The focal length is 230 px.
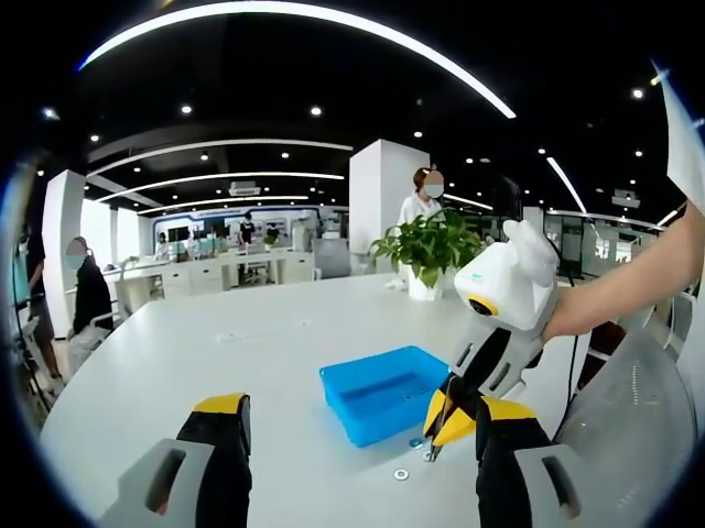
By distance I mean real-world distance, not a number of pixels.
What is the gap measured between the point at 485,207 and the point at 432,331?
193.87 inches

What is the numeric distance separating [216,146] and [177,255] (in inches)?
101.53

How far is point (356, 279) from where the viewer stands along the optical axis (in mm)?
1202

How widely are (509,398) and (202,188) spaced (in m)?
5.909

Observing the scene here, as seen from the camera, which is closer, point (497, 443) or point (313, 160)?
point (497, 443)

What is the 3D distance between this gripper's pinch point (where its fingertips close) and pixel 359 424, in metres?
0.130

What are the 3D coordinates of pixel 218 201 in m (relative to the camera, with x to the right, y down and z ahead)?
(-3.333, -1.939, 4.277)

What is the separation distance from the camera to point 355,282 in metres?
1.155

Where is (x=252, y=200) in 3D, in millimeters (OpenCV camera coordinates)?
(-2495, -1917, 4489)

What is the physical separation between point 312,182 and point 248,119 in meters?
2.509

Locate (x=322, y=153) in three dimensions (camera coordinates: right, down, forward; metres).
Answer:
(-0.783, -2.446, 3.705)

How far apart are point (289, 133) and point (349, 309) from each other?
3302mm

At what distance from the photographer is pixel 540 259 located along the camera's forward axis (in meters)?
0.123

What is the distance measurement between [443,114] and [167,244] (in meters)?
5.500

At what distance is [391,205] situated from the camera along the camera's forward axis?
3.058 m

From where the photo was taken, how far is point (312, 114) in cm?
237.5

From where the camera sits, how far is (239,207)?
442.1 centimetres

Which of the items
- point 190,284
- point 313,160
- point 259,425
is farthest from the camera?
point 313,160

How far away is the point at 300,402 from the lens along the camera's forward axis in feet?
1.012

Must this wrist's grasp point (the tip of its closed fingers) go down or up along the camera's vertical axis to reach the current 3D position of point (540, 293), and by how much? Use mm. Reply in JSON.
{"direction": "up", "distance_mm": 54}

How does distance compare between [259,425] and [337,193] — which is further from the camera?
[337,193]

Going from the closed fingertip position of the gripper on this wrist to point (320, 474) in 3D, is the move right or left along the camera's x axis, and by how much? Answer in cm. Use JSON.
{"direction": "left", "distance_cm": 5.1}

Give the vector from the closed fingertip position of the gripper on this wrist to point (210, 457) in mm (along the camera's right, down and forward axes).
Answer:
(-52, -5, -70)

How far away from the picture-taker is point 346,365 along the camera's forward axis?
0.324m

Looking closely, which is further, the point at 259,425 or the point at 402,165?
the point at 402,165

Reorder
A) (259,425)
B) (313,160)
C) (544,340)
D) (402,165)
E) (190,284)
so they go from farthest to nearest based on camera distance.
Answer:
(313,160), (402,165), (190,284), (259,425), (544,340)

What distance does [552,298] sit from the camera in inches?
5.43
